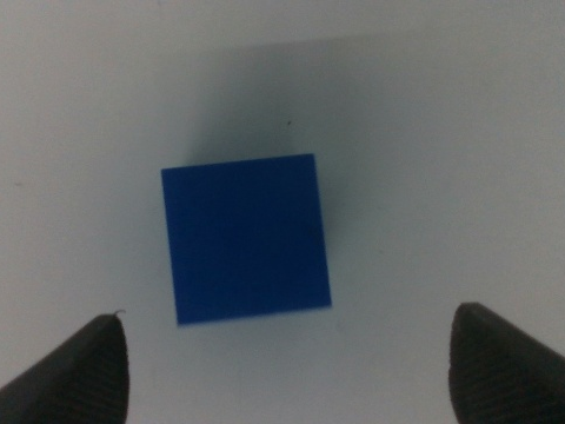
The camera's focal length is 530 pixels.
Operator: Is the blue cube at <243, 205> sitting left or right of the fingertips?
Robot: left
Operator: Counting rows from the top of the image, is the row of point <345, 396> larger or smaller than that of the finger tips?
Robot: larger
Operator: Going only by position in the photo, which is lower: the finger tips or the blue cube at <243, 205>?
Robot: the finger tips
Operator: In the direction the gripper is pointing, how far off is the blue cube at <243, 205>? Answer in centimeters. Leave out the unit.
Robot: 6.3
